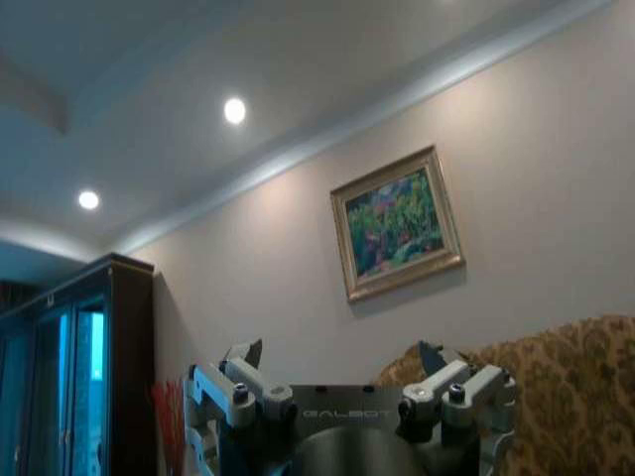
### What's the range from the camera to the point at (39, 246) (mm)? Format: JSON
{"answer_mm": 2690}

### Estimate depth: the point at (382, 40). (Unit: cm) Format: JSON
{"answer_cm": 207.9}

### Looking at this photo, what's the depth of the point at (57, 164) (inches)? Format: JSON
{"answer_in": 91.0}

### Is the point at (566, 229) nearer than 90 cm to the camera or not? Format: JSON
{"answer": false}

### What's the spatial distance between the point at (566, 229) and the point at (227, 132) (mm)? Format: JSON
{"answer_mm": 2264}

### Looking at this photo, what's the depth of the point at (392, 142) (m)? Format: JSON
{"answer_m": 2.317}

